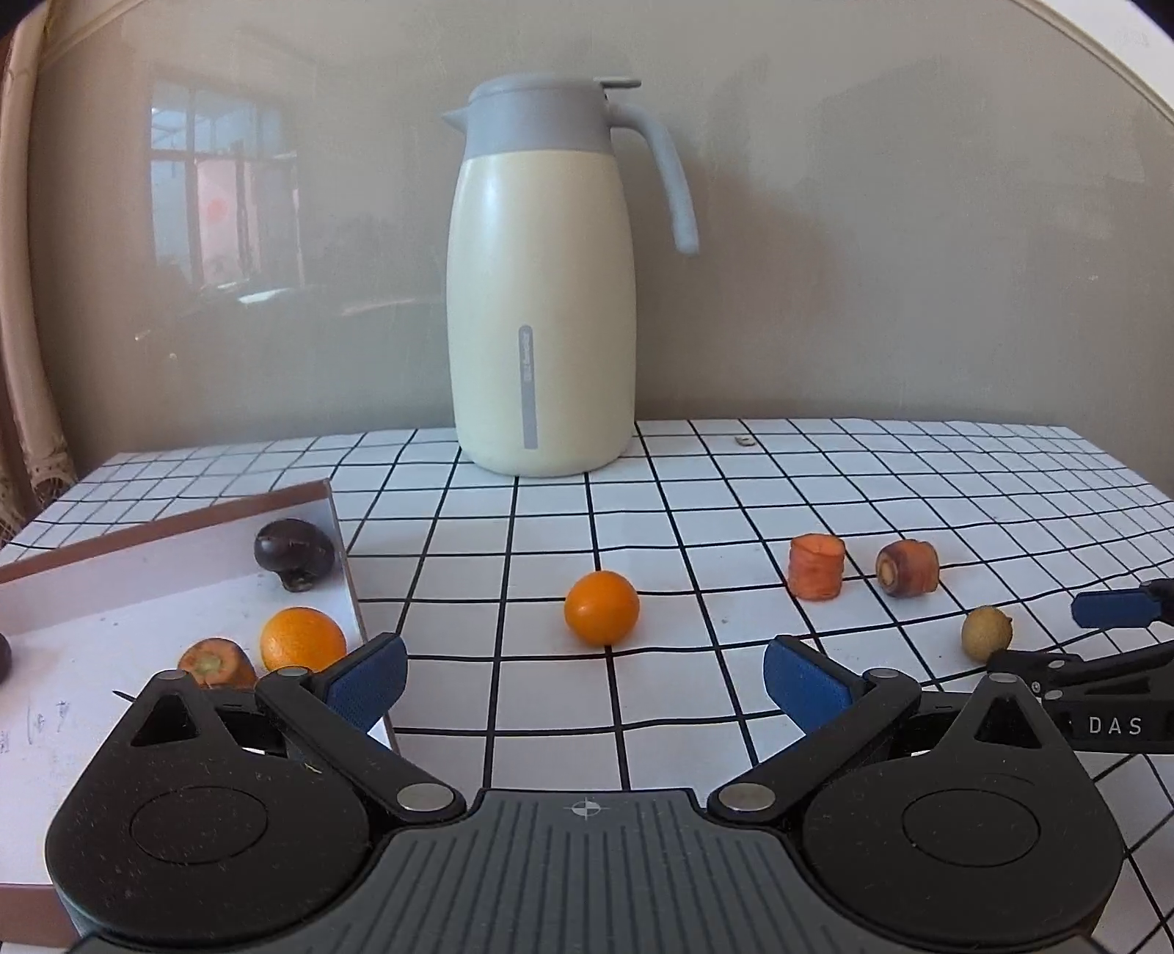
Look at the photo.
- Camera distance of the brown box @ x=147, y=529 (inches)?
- The range from the camera to the brown box @ x=147, y=529 is 9.0 inches.
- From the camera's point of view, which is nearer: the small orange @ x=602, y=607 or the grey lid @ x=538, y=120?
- Of the small orange @ x=602, y=607 and the grey lid @ x=538, y=120, the one in front from the camera's view is the small orange.
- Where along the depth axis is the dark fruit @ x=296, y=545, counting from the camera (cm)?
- Looking through the camera, the dark fruit @ x=296, y=545 is about 24.3 centimetres away.
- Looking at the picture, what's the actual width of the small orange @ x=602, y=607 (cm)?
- The estimated width of the small orange @ x=602, y=607 is 3.2 centimetres.
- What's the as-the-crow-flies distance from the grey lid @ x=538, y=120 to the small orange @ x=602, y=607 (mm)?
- The Euclidean distance from the grey lid @ x=538, y=120 to the small orange @ x=602, y=607 measures 284 millimetres.
